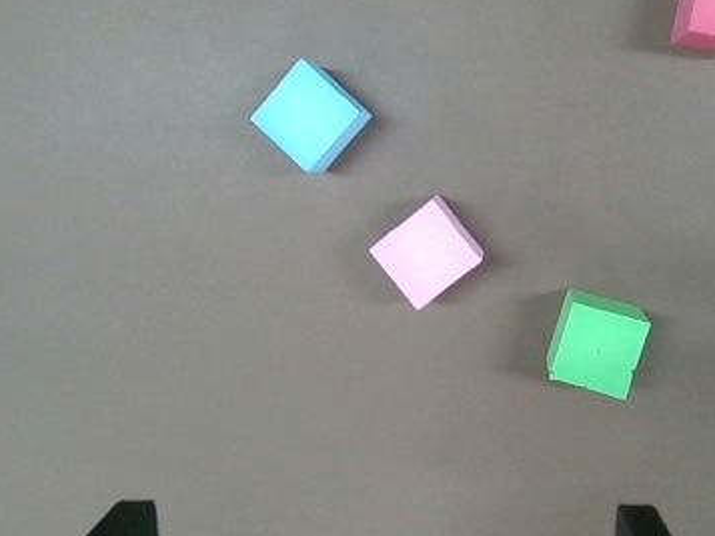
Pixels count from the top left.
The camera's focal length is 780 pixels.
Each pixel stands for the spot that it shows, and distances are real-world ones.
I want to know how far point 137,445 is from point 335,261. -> approx. 246 millimeters
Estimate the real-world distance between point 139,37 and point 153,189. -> approx. 125 millimeters
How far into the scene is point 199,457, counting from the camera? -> approx. 700 millimeters
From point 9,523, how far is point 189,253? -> approx. 310 millimeters
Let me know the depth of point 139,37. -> approx. 654 millimeters
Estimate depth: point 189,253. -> approx. 674 millimeters
